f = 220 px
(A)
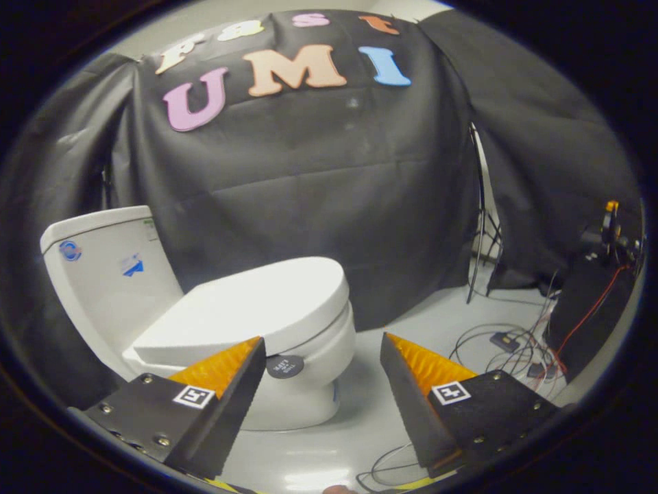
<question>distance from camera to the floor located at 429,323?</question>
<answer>Around 839 millimeters</answer>
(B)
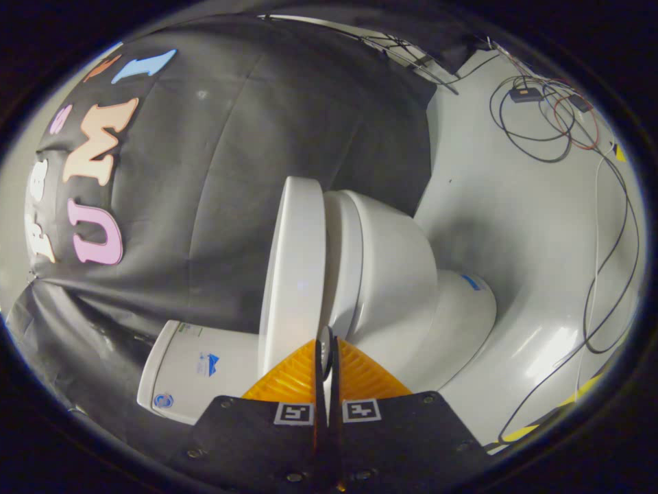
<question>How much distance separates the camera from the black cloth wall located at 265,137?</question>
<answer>Around 553 millimeters</answer>
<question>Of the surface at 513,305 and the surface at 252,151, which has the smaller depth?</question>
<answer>The surface at 513,305</answer>
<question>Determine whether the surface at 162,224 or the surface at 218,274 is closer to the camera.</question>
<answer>The surface at 162,224</answer>
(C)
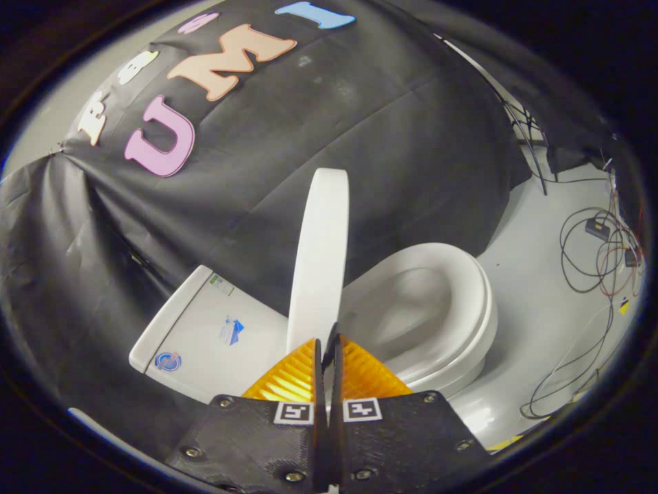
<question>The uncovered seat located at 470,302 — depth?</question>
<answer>Around 279 millimeters</answer>
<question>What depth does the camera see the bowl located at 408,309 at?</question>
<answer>Around 421 millimeters</answer>
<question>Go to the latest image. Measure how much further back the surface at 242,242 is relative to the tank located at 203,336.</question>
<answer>Around 406 millimeters</answer>
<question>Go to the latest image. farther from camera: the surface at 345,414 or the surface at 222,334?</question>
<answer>The surface at 222,334</answer>
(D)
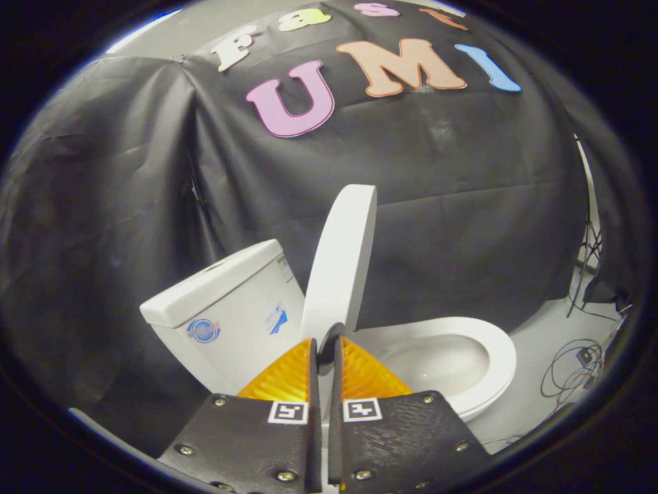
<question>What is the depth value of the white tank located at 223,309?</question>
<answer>Around 300 millimeters</answer>
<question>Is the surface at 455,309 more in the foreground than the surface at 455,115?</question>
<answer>No</answer>
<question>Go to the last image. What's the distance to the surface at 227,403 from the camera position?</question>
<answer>Around 61 millimeters</answer>
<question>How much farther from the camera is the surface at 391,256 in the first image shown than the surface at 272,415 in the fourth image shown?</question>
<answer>747 millimeters</answer>
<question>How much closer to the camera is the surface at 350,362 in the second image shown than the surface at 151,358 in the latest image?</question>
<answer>282 millimeters</answer>
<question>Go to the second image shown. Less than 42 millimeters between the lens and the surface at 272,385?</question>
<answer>No</answer>
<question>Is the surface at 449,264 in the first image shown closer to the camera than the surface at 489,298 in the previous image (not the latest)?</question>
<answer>No</answer>
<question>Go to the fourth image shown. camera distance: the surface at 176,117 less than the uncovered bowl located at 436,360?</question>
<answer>No</answer>
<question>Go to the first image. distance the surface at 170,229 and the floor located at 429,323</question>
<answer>Around 1153 millimeters</answer>
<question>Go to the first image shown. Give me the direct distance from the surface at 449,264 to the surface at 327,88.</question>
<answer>Around 967 millimeters</answer>
